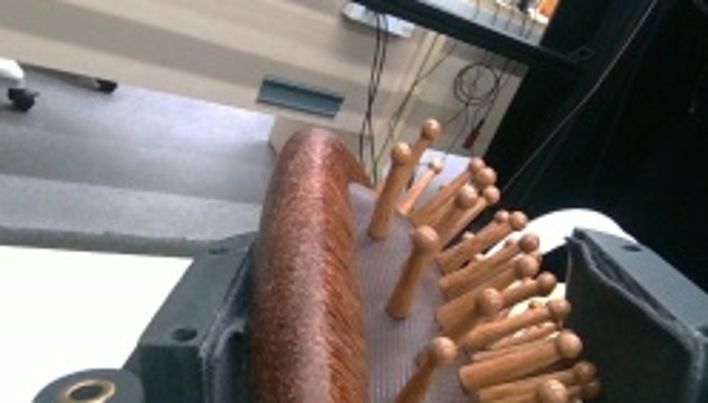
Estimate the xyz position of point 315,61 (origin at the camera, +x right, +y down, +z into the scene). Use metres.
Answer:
(-0.087, -0.311, 1.413)

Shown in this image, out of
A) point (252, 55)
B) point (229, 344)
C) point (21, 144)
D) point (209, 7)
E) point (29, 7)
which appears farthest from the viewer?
point (21, 144)

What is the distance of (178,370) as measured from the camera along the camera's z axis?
0.071 meters

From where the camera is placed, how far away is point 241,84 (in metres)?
1.382

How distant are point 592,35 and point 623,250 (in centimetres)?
133.8

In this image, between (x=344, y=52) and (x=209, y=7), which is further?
(x=344, y=52)

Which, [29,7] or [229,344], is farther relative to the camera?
[29,7]

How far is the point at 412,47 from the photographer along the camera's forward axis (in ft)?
4.854

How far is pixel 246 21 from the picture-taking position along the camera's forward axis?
1.294 meters

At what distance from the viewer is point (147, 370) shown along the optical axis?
0.071 meters

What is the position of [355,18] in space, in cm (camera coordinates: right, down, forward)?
(0.3, -39.6, 138.0)

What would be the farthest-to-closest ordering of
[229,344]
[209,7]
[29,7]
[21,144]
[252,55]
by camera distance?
[21,144] > [252,55] > [209,7] > [29,7] > [229,344]

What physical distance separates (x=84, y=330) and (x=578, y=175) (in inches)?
50.92

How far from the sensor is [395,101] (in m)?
1.560

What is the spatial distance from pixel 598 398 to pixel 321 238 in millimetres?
47

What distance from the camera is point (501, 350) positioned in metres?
0.094

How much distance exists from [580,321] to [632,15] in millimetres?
1333

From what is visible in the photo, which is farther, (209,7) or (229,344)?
(209,7)

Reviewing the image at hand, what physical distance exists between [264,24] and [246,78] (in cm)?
13.0

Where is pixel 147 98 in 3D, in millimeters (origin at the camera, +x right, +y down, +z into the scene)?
(-657, -324, 1990)

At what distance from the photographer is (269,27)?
4.332 ft

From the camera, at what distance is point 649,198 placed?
139.7cm

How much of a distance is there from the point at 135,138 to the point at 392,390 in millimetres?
1781
